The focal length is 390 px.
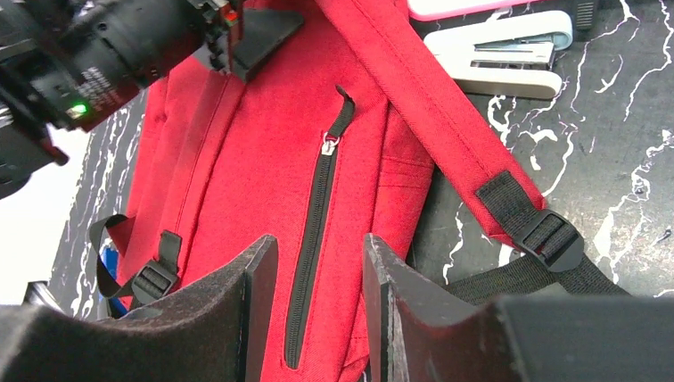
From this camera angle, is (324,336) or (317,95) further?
(317,95)

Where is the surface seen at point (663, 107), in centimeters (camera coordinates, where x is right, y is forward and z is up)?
(20.2, 23.6, 5.2)

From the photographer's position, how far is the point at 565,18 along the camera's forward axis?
254 mm

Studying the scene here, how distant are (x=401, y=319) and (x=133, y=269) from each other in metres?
0.372

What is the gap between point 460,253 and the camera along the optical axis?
0.951 ft

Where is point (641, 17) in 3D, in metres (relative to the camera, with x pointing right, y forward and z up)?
(0.199, 0.251, 0.113)

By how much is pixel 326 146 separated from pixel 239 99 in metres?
0.111

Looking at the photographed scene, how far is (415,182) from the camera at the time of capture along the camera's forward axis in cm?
27.3

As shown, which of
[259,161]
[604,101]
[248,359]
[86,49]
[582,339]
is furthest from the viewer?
[259,161]

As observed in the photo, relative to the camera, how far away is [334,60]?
0.979 ft

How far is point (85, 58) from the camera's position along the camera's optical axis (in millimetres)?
234

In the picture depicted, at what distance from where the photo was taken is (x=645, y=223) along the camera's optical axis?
9.11 inches

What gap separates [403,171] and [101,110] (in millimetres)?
205

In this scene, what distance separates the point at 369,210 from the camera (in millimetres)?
266

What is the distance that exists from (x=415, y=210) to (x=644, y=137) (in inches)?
5.88

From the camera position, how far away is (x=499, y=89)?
28.3cm

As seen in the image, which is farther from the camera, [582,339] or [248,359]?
[248,359]

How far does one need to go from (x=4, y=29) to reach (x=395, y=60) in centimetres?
22.3

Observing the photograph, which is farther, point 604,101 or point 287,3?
point 287,3

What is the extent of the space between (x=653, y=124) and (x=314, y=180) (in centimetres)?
21.9

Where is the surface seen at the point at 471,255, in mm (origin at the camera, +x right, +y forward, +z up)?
(100, 285, -48)

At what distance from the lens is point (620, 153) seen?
245 millimetres

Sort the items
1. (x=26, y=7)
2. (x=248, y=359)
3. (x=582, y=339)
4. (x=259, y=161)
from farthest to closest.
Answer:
(x=259, y=161), (x=26, y=7), (x=248, y=359), (x=582, y=339)
